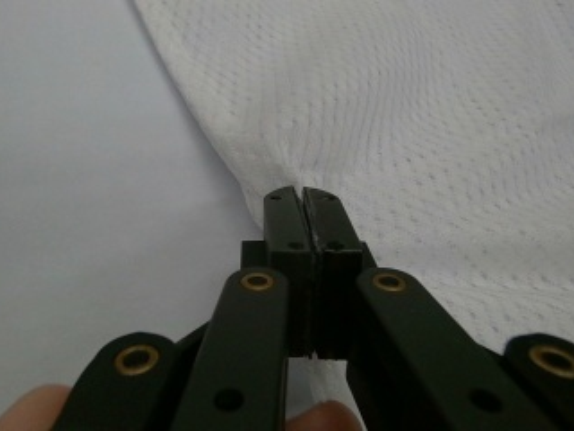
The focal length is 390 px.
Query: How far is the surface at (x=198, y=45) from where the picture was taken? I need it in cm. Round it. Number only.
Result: 18
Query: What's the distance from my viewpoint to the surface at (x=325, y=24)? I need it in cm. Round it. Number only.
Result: 20
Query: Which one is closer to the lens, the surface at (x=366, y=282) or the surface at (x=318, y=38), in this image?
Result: surface at (x=366, y=282)
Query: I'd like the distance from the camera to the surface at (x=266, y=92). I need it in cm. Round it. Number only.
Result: 17
